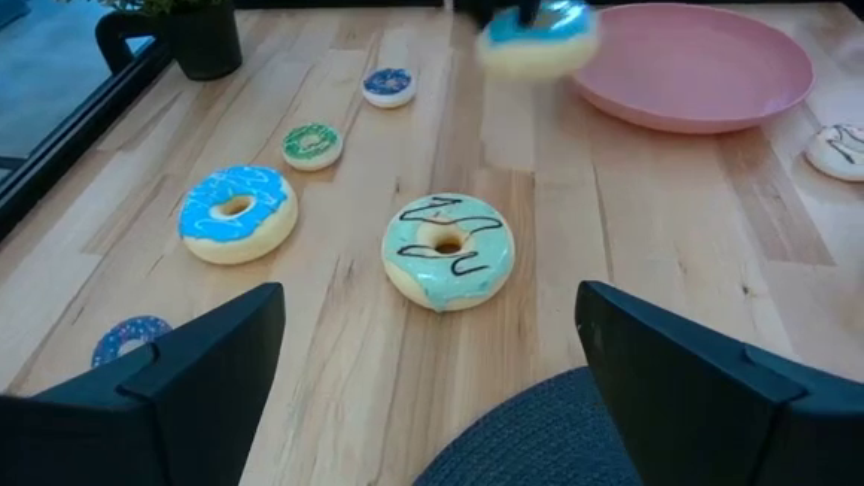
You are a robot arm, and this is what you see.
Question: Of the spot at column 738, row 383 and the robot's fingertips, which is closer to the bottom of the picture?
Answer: The spot at column 738, row 383 is nearer the bottom of the picture than the robot's fingertips.

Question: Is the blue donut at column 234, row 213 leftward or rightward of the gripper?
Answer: Left, judging by the image.

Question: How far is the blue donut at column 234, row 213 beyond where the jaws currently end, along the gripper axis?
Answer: The blue donut at column 234, row 213: 234 millimeters.

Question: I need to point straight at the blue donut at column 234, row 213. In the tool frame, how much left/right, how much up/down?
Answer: Move 124 millimeters left and 58 millimeters down.

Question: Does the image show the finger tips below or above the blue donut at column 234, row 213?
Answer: In the image, the finger tips are below the blue donut at column 234, row 213.

